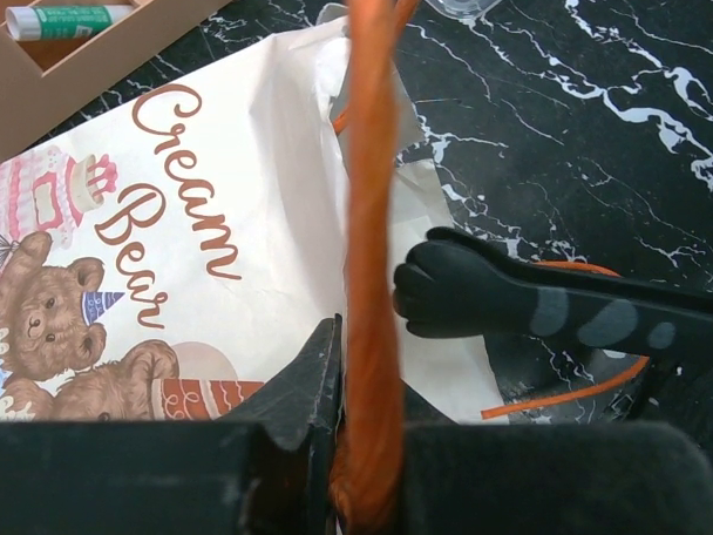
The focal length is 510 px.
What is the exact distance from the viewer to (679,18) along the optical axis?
38.0cm

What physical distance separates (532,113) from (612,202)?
8.3cm

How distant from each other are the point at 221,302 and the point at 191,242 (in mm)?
23

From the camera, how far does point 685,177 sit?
34.6 cm

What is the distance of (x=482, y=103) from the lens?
0.364 metres

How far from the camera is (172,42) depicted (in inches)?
15.02

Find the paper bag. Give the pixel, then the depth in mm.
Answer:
(260, 217), 158 mm

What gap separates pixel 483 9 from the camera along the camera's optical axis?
1.260ft

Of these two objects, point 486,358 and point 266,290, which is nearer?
point 266,290

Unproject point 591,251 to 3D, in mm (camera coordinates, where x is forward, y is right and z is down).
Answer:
(334, 154, -10)

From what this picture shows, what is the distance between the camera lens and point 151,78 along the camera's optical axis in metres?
0.374

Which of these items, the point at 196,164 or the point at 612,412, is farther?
the point at 612,412

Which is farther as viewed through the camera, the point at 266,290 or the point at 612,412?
the point at 612,412

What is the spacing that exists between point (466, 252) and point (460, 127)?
19.2cm

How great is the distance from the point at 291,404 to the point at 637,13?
1.404 ft

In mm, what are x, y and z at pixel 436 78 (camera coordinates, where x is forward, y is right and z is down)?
(370, 58, -138)

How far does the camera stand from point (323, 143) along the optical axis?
12.7cm

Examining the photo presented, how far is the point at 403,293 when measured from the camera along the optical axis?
202 mm
